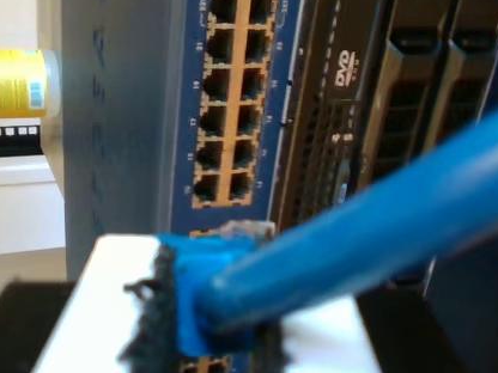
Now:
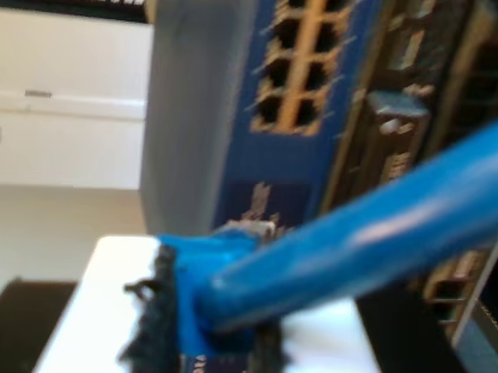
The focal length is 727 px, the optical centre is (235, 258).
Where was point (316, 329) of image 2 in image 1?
moved
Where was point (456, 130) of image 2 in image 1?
hidden
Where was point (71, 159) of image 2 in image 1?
out of view
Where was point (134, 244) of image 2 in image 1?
on the gripper
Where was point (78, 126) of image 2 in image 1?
out of view
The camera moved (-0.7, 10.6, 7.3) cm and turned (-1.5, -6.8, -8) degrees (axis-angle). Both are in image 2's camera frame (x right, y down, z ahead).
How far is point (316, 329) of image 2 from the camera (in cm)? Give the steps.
Same point in image 1: it moved, so can't triangulate
Estimated depth ≈ 8.6 cm
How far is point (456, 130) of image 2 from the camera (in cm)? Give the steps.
Same point in image 1: hidden, so can't triangulate
Estimated depth ≈ 30.9 cm
